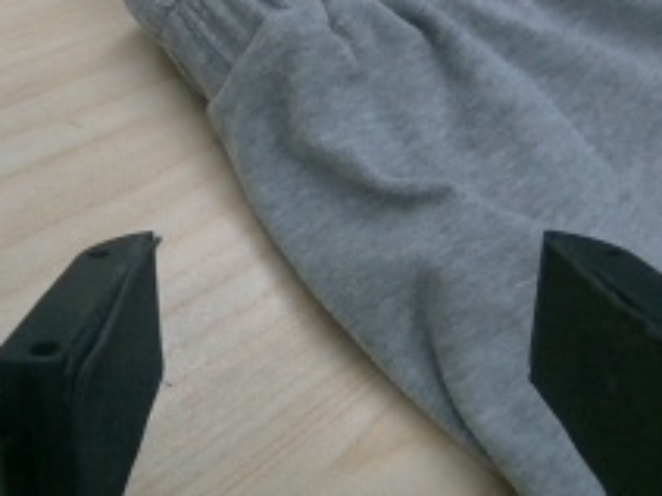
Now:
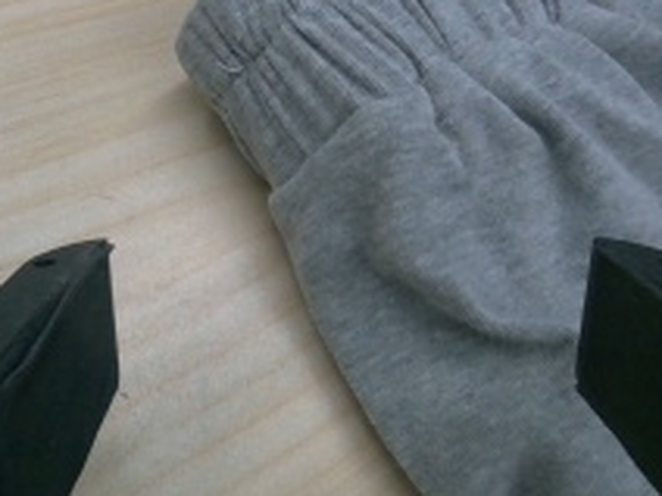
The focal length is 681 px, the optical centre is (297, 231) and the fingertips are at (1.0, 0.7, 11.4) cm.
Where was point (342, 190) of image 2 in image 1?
[260, 89]
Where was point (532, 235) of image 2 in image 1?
[423, 114]
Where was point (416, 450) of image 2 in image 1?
[337, 294]
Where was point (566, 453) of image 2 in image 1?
[447, 275]
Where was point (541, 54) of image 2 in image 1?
out of view
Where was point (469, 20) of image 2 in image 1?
out of view
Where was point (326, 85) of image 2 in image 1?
[238, 5]
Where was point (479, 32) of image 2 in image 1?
out of view
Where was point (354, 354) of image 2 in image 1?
[284, 227]
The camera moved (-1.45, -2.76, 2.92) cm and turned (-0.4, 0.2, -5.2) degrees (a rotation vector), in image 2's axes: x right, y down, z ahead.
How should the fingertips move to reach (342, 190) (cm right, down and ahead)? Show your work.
Match in image 1: (260, 89)
Lens distortion: small
With the camera's turn undone = (260, 89) rotated by (0.4, -0.2, 5.2) degrees = (271, 81)
Disparity in y = 81 - 190 = -109 px
Pixels from centre = 81 - 231 = -150 px
Depth = (focal length · move down - pixels from centre · move ahead) / disparity = (681 · (-2.76) - (-150) · 2.92) / (-109) = (-1879.56 - (-438)) / (-109) = -1441.56 / (-109) = 13.2 cm
Right of the camera = (x - centre x) · depth / focal length = (342 - 297) · 13.2 / 681 = 0.9 cm
Down from the camera = (y - centre y) · depth / focal length = (190 - 231) · 13.2 / 681 = -0.8 cm
Offset = (right, down, depth) - fingertips = (0.9, -0.8, 13.2) - (1.0, 0.7, 11.4) = (-0.1, -1.5, 1.8) cm
Between the fingers? no
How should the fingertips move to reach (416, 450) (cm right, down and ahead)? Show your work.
Match in image 1: (337, 294)
Lens distortion: small
With the camera's turn undone = (337, 294) rotated by (0.4, -0.2, 5.2) degrees = (329, 292)
Disparity in y = 292 - 450 = -158 px
Pixels from centre = 292 - 231 = 61 px
Depth = (focal length · move down - pixels from centre · move ahead) / disparity = (681 · (-2.76) - 61 · 2.92) / (-158) = (-1879.56 - 178.12) / (-158) = -2057.68 / (-158) = 13.0 cm
Right of the camera = (x - centre x) · depth / focal length = (416 - 297) · 13.0 / 681 = 2.3 cm
Down from the camera = (y - centre y) · depth / focal length = (450 - 231) · 13.0 / 681 = 4.2 cm
Offset = (right, down, depth) - fingertips = (2.3, 4.2, 13.0) - (1.0, 0.7, 11.4) = (1.3, 3.5, 1.6) cm
Between the fingers? no
